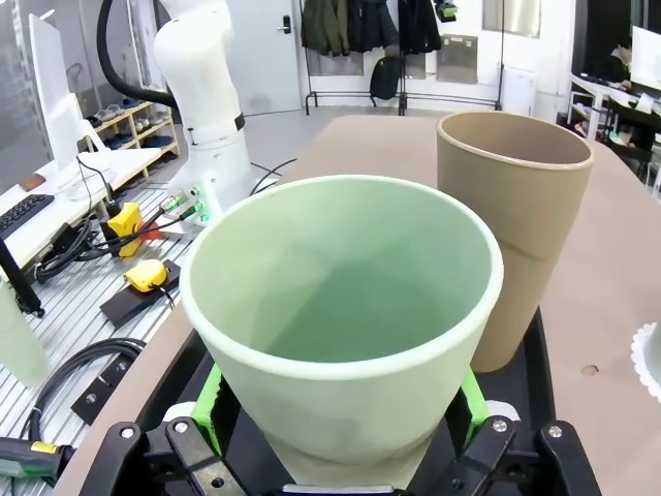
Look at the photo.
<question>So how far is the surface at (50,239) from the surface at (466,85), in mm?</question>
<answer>Approx. 3965 millimeters</answer>
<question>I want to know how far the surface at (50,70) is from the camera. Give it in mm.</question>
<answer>Approx. 623 millimeters</answer>
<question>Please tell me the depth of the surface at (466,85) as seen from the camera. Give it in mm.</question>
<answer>Approx. 3513 millimeters</answer>
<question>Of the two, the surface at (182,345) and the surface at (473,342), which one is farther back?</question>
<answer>The surface at (182,345)</answer>
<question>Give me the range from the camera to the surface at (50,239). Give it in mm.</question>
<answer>Approx. 631 millimeters</answer>
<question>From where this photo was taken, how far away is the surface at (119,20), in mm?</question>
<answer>Approx. 2462 millimeters</answer>
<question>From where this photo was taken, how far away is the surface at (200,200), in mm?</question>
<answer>Approx. 662 millimeters</answer>
